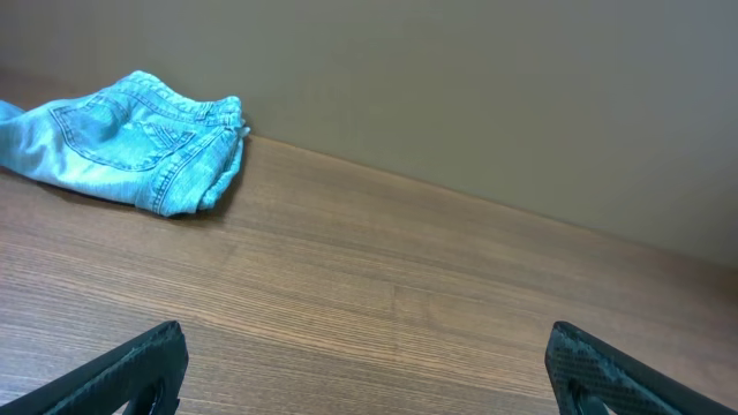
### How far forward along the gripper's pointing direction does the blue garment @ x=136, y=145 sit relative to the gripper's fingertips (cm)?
34.1 centimetres or so.

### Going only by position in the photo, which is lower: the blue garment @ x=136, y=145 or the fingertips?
The fingertips are lower in the photo.

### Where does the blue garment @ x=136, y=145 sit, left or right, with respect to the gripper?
Should be left.

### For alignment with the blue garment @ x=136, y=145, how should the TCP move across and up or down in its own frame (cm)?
The gripper should go 26.7 centimetres to the left and 5.0 centimetres down.

